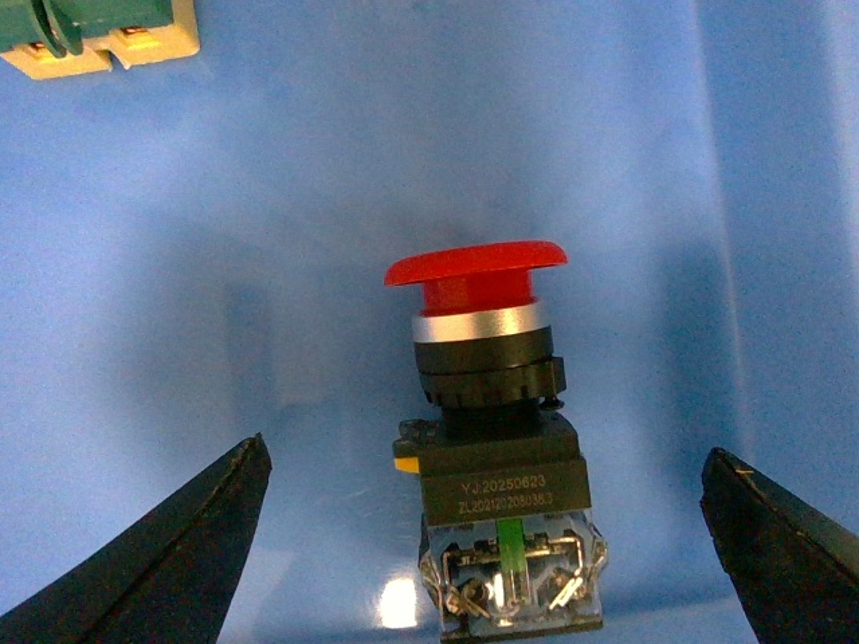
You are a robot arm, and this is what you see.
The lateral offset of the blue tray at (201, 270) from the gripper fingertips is 6.6 cm left.
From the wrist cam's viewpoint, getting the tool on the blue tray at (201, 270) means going up.
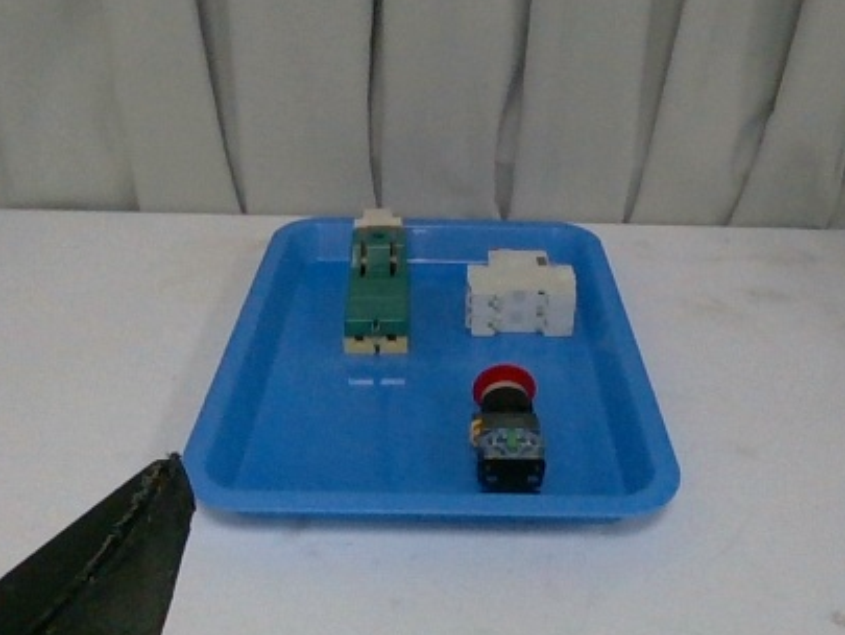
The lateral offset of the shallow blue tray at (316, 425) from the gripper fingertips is 8.4 cm left.
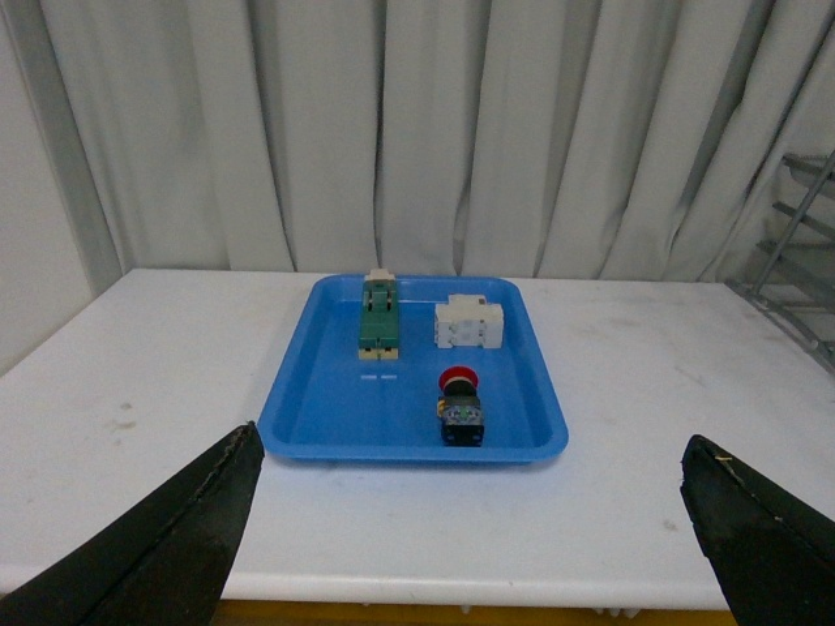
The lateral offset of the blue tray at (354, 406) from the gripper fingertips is 6.9 cm left.
